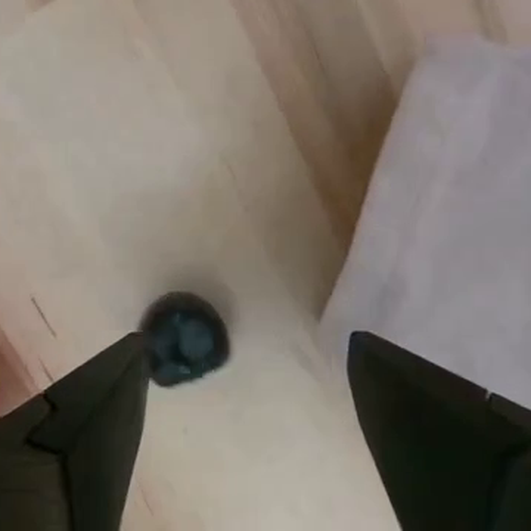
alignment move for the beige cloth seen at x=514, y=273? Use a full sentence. Centering the claw on the beige cloth seen at x=514, y=273 means moving it 5.8 cm to the right and 1.7 cm up.
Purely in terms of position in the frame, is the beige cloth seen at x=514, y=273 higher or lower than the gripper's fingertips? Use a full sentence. In the frame, the beige cloth seen at x=514, y=273 appears higher than the gripper's fingertips.
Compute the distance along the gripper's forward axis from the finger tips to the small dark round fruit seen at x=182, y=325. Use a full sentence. In the pointing direction, the distance still to close between the jaws and the small dark round fruit seen at x=182, y=325 is 2.4 cm.
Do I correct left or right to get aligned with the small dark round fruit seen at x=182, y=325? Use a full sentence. With the gripper as reference, the small dark round fruit seen at x=182, y=325 sits to the left.
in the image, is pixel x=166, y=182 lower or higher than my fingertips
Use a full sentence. In the image, pixel x=166, y=182 appears higher than the fingertips.
